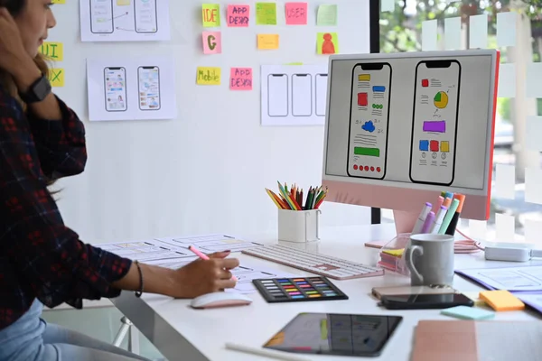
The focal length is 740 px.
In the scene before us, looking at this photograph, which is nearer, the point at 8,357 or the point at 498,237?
the point at 8,357

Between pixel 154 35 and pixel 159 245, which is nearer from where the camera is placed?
pixel 159 245

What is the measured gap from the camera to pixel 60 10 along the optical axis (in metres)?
2.73

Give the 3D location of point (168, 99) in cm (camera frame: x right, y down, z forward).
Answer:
(-39, -31, 285)

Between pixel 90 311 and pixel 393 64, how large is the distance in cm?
171

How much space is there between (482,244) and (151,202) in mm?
1487

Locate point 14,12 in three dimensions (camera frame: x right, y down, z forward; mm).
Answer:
(-417, -274, 1211)

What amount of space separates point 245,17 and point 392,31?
1.45m

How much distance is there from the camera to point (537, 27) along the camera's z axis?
2562 mm

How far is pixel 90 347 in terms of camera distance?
1431 millimetres

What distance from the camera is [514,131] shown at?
297 cm

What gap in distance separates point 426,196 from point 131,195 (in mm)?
1480

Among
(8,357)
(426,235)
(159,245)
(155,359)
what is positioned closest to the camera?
(8,357)

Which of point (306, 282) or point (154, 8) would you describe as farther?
point (154, 8)

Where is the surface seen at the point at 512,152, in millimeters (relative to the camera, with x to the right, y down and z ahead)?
(944, -111, 2904)

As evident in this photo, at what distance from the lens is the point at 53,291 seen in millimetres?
1148

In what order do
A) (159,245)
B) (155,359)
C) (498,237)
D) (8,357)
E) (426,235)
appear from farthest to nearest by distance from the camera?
1. (155,359)
2. (498,237)
3. (159,245)
4. (426,235)
5. (8,357)

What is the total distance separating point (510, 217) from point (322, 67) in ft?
3.27

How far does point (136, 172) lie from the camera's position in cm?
286

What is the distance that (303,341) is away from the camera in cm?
101

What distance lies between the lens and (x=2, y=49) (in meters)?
1.20

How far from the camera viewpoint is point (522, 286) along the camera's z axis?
1304mm

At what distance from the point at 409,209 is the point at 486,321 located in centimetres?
64
